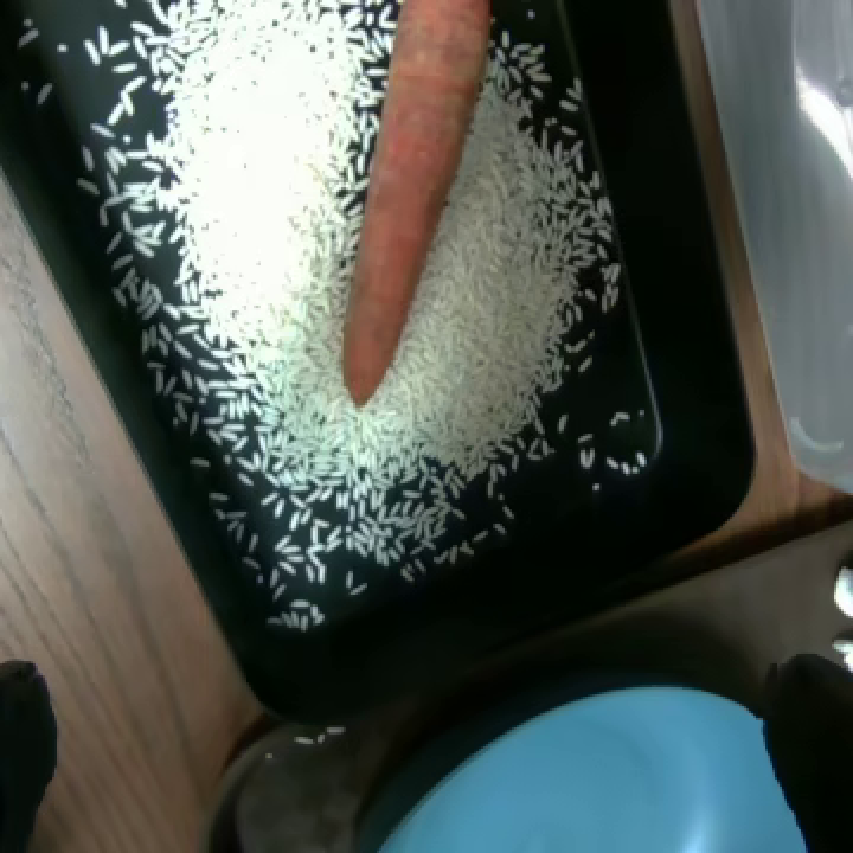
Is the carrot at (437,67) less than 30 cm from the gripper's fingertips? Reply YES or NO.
YES
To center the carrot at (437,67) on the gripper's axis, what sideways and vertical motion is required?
right: 1.0 cm, up: 6.8 cm
